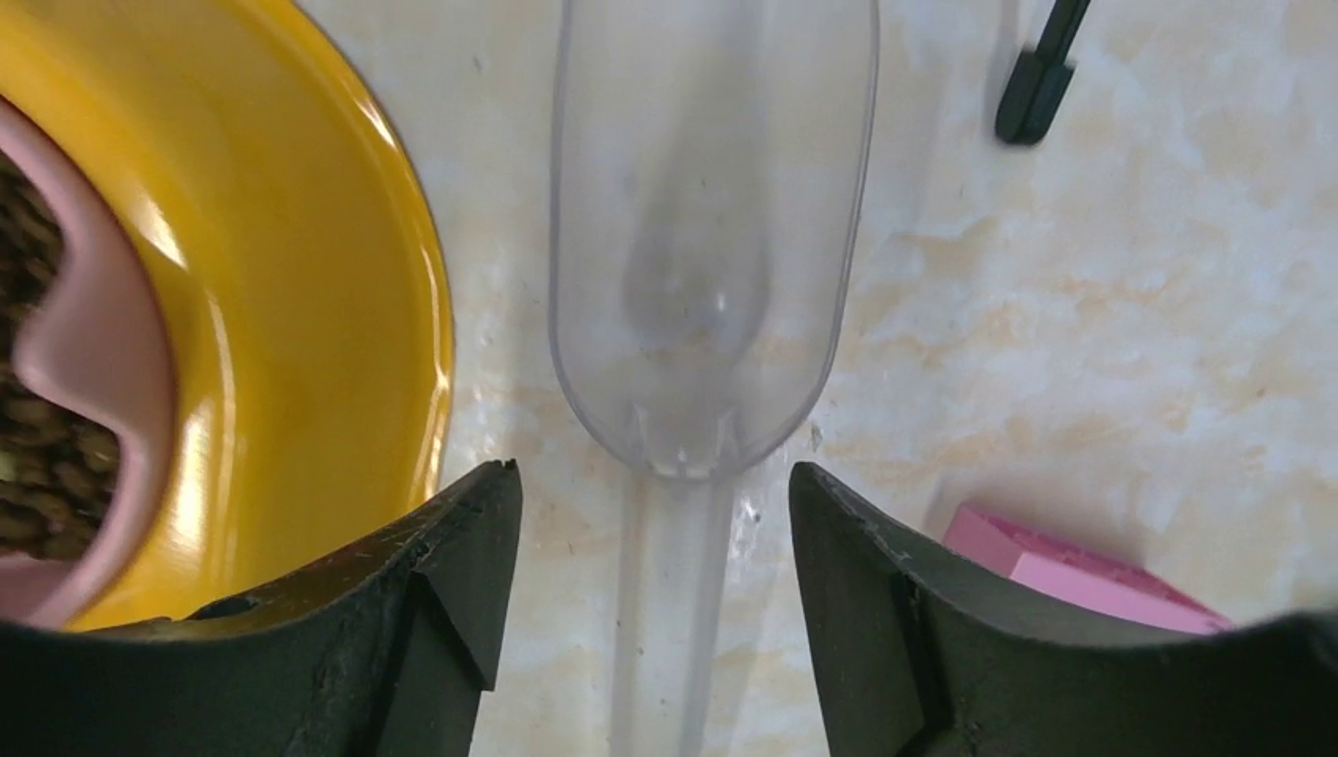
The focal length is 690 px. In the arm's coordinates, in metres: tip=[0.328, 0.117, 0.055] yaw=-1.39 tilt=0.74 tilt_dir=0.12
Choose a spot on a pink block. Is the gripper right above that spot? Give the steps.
Pink block: pixel (1073, 570)
Spot straight below the gripper: (647, 442)
Offset right in the picture ~ 0.103 m
Offset up in the picture ~ -0.027 m
Picture right, in the arm's axes = (cos(yaw), sin(yaw)) = (cos(-1.39), sin(-1.39)) = (0.180, -0.984)
Picture up, in the arm's axes = (-sin(yaw), cos(yaw)) = (0.984, 0.180)
Move = offset right * picture right + offset up * picture up = 0.103 * (0.180, -0.984) + (-0.027) * (0.984, 0.180) = (-0.008, -0.106) m
New position = tip + move = (0.328, 0.117) + (-0.008, -0.106) = (0.320, 0.011) m
Length of the move = sqrt((-0.008)**2 + (-0.106)**2) = 0.106 m
Lined up (within 0.02 m)? 0.106 >= 0.02, so no
